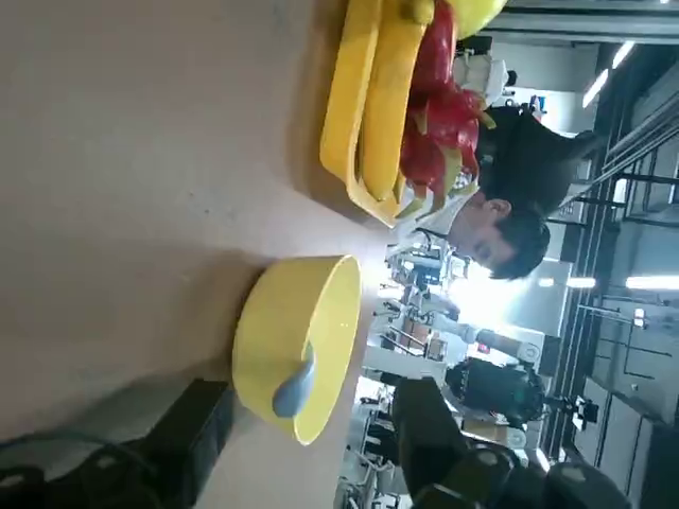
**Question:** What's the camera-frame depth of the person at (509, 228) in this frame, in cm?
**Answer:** 94.3

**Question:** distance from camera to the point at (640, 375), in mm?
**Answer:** 5636

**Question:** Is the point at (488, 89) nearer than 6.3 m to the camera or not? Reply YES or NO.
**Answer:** YES

